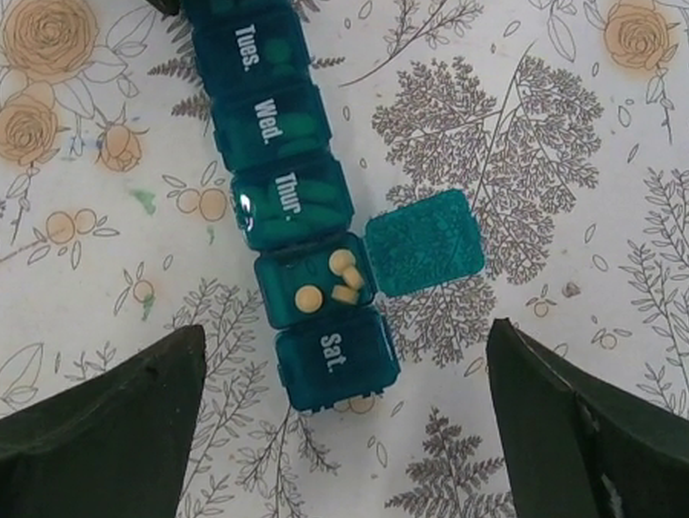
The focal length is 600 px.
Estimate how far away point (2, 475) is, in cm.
6.5
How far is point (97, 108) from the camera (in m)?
0.239
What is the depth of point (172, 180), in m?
0.236
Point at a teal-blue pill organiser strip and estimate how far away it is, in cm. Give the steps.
Location: (265, 129)
Endpoints: (216, 139), (325, 115)
Size in pixels = √((325 - 216)² + (139 - 115)²) = 112 px
True size ≈ 4.0 cm
Distance = focal length × true size / size in pixels = 600 × 4.0 / 112 = 21.4 cm
